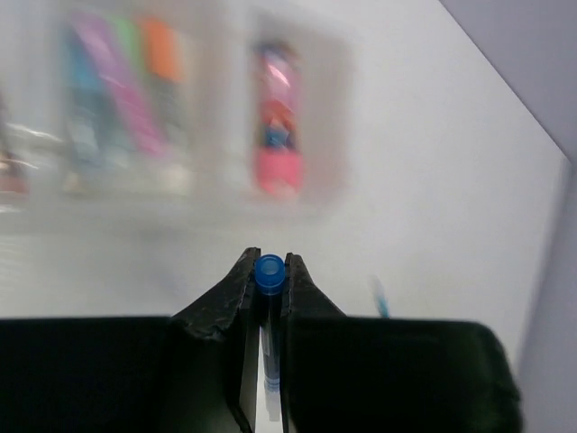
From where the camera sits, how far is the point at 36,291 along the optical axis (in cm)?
26.4

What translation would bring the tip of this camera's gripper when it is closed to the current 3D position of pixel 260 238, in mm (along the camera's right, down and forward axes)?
(-23, 3, 217)

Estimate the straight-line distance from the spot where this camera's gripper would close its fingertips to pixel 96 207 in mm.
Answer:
197

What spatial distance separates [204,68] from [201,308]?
0.283 meters

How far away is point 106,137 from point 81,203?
5.5 centimetres

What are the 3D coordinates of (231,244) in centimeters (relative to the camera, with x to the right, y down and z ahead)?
(-5.7, 2.5, 35.0)

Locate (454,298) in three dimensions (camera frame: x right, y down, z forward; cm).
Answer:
(27.4, 12.9, 58.1)

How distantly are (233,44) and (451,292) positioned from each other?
1.606 feet

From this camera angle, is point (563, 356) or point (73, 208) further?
point (563, 356)

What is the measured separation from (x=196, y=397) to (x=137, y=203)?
0.906 ft

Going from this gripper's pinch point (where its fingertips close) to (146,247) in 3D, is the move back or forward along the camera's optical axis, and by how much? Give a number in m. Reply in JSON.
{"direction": "forward", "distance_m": 0.156}

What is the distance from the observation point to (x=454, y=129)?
54.0 centimetres

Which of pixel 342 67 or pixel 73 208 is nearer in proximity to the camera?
pixel 73 208

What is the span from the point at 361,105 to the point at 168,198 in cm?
25.8

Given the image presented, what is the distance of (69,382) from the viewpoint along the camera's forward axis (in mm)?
30

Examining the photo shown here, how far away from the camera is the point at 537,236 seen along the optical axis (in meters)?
0.740

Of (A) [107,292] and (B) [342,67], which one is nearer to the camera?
(A) [107,292]

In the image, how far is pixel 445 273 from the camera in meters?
0.560

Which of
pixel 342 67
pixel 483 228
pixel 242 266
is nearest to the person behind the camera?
pixel 242 266

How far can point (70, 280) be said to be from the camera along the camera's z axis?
27.6 centimetres

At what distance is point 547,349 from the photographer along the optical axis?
74.3 cm

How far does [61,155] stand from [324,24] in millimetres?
295

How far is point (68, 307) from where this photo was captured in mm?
276

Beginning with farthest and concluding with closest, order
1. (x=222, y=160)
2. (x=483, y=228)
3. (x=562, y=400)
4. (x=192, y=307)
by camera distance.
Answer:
1. (x=562, y=400)
2. (x=483, y=228)
3. (x=222, y=160)
4. (x=192, y=307)

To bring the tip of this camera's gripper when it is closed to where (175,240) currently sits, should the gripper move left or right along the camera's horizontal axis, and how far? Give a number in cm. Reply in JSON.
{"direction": "left", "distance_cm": 9.6}

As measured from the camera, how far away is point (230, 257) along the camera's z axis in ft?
1.151

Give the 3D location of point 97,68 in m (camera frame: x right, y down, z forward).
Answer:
(-0.146, -0.116, 0.268)
